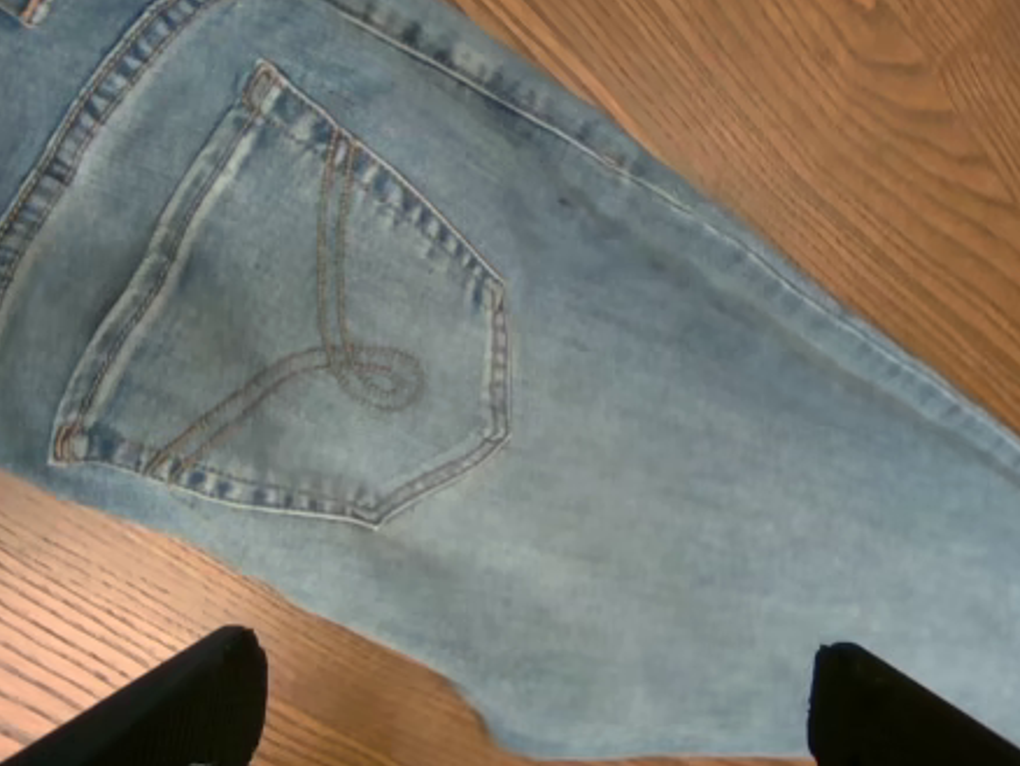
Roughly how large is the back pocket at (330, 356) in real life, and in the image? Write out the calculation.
Real span ≈ 15.2 cm
Edge pixels: (147, 254), (495, 449)
Span in pixels = √((495 - 147)² + (449 - 254)²) = 399 px
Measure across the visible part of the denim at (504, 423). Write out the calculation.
Real span ≈ 23.9 cm
Edge pixels: (390, 645), (644, 153)
Span in pixels = √((644 - 390)² + (645 - 153)²) = 554 px
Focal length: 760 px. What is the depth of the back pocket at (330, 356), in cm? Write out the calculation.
Depth = focal length × real span / span in pixels = 760 × 15.2 / 399 = 29.0 cm
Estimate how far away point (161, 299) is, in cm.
27.4
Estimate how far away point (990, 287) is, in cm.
39.2
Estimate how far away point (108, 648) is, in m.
0.296
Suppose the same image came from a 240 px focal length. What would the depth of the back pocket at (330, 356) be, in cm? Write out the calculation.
Depth = focal length × real span / span in pixels = 240 × 15.2 / 399 = 9.1 cm
